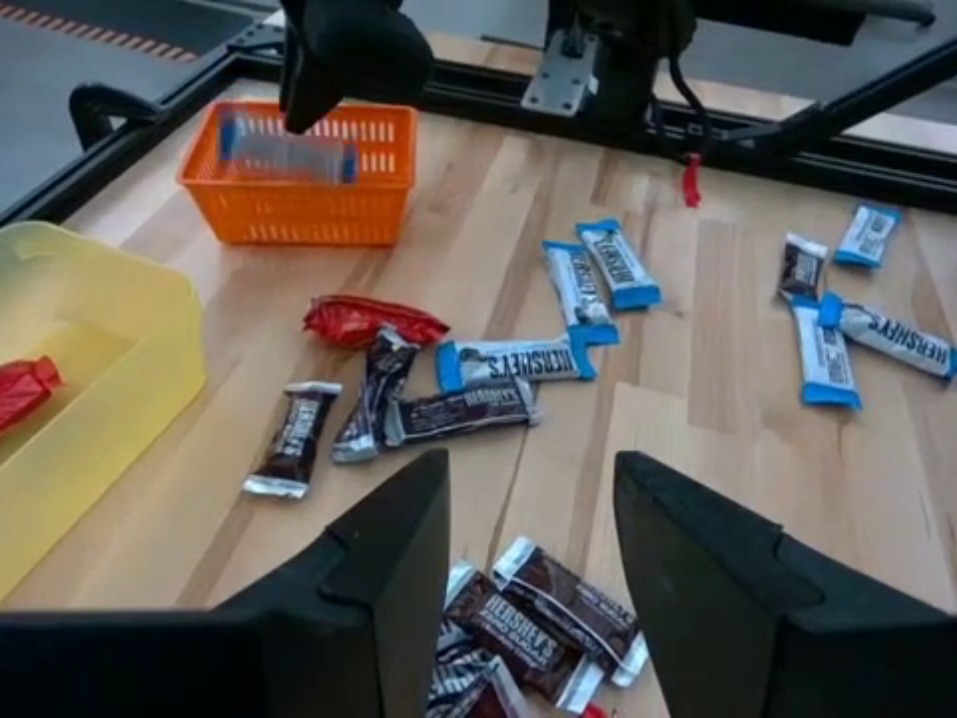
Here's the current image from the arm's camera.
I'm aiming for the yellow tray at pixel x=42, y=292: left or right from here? left
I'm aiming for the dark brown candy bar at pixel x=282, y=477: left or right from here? left
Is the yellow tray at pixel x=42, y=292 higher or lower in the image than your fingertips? higher
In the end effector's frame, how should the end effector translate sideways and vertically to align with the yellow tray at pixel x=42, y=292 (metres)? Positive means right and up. (-0.263, -0.032)
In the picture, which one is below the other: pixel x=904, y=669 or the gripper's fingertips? pixel x=904, y=669
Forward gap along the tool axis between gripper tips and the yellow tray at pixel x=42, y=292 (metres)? 0.267
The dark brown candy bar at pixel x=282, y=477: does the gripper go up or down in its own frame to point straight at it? down
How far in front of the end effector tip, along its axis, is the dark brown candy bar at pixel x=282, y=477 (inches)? 7.4
